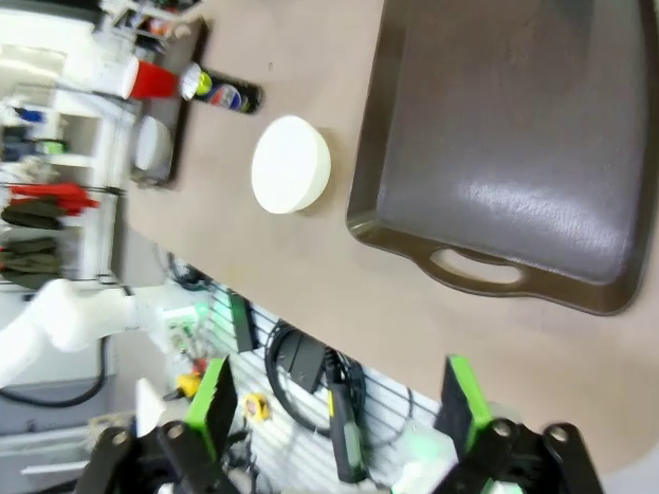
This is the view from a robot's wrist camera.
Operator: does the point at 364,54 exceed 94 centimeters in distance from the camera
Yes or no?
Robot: no
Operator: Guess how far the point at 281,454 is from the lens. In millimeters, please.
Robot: 744 millimeters
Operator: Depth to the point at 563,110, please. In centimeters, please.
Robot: 26.4 centimeters
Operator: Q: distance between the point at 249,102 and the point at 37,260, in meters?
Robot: 4.182 meters
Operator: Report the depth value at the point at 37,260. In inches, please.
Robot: 131.8 inches
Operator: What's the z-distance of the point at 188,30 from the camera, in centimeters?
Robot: 74.9 centimeters
